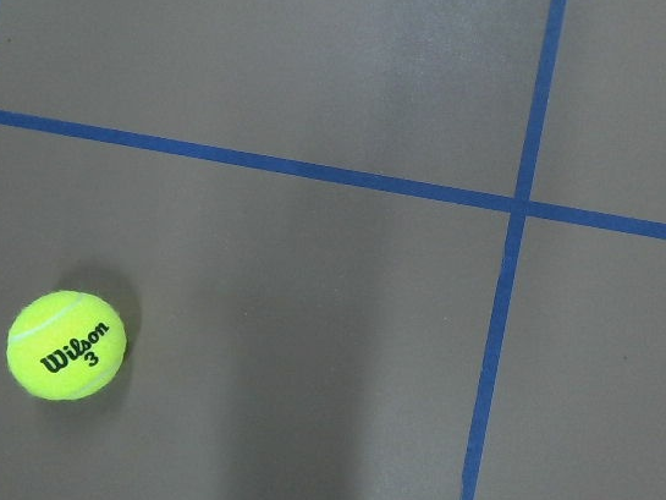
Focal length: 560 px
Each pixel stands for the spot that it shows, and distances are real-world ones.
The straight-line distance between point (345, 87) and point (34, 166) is 9.1 inches.
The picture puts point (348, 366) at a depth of 14.8 inches.
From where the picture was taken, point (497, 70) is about 14.9 inches away.
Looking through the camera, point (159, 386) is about 15.3 inches away.
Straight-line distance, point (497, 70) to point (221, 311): 9.8 inches.
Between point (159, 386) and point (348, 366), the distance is 5.2 inches.
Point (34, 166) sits 16.1 inches from the camera.
